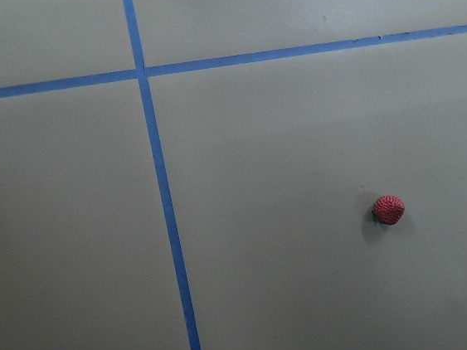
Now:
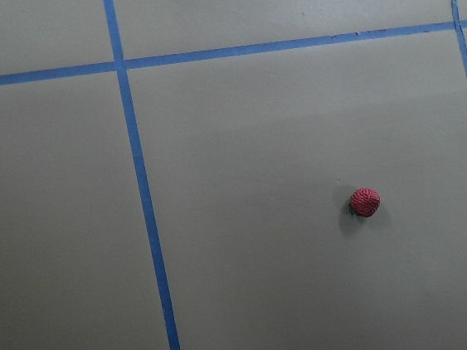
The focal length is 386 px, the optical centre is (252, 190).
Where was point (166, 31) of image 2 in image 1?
[187, 38]
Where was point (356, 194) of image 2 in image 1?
[379, 201]
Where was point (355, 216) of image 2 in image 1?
[378, 223]
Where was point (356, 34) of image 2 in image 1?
[378, 38]
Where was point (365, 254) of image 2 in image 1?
[388, 262]
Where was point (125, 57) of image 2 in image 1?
[146, 65]
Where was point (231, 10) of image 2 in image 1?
[251, 15]
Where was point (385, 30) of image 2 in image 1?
[408, 33]
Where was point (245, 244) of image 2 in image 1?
[266, 252]
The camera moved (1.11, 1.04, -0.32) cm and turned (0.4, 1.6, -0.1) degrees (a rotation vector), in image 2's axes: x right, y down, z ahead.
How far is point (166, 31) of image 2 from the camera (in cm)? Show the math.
Same point in image 1: (187, 38)
Lens distortion: small
With the camera's turn undone = (187, 38) rotated by (-0.4, -1.6, 0.1) degrees = (176, 40)
Disparity in x = 176 - 166 = 10 px
Pixels from centre = 176 - 252 = -76 px
Depth = (focal length * move right - pixels from centre * move ahead) / disparity = (386 * 1.11 - (-76) * (-0.32)) / 10 = (428.46 - 24.32) / 10 = 404.14 / 10 = 40.4 cm
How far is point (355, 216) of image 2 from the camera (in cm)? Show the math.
Same point in image 1: (378, 223)
Lens distortion: small
With the camera's turn undone = (378, 223) rotated by (-0.4, -1.6, 0.1) degrees = (366, 226)
Disparity in x = 366 - 355 = 11 px
Pixels from centre = 366 - 252 = 114 px
Depth = (focal length * move right - pixels from centre * move ahead) / disparity = (386 * 1.11 - 114 * (-0.32)) / 11 = (428.46 - (-36.48)) / 11 = 464.94 / 11 = 42.3 cm
